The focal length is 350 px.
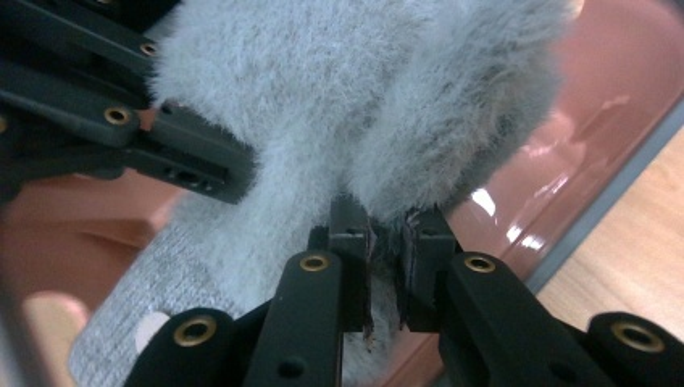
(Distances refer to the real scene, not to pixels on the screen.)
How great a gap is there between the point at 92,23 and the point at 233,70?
4.0 cm

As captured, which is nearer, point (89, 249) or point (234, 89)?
point (234, 89)

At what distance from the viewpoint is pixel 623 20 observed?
0.139m

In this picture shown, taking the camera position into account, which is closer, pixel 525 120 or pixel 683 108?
pixel 525 120

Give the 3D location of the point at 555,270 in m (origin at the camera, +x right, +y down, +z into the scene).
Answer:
(0.060, 0.021, 0.097)

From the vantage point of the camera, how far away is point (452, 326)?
70 millimetres

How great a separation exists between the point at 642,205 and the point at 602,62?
0.077 meters

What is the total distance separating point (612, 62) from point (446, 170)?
0.428 ft

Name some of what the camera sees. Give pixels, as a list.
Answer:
- sock (355,97)

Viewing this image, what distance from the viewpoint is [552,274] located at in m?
0.097

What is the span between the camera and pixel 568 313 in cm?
16.7

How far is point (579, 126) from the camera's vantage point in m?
0.190

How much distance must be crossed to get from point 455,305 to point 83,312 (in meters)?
0.174

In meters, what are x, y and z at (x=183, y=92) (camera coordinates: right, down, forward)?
(-0.048, -0.031, 0.106)

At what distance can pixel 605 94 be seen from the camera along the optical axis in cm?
16.5

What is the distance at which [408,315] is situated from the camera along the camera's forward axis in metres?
0.080

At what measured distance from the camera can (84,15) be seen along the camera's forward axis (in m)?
0.098

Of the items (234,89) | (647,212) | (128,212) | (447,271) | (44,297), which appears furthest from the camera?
(128,212)
